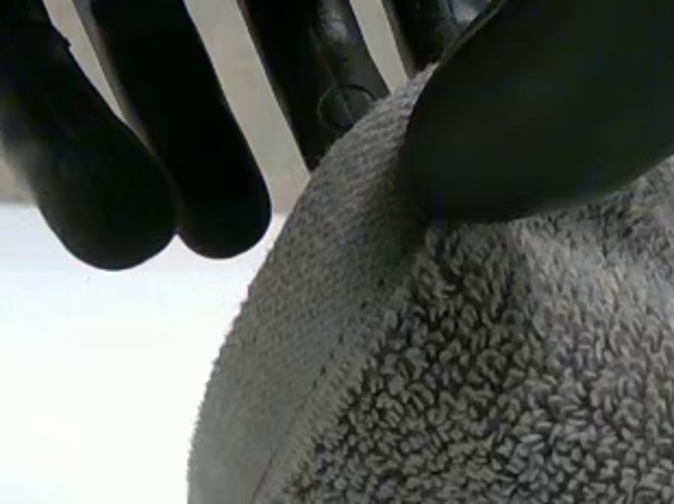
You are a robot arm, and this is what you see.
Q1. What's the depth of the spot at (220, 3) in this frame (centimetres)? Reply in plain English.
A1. Close to 72.5 cm.

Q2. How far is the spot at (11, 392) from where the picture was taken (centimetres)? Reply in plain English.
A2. I'd estimate 42.9 cm.

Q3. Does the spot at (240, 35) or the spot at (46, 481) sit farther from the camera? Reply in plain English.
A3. The spot at (240, 35).

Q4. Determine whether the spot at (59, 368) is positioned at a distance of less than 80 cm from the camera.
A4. Yep.

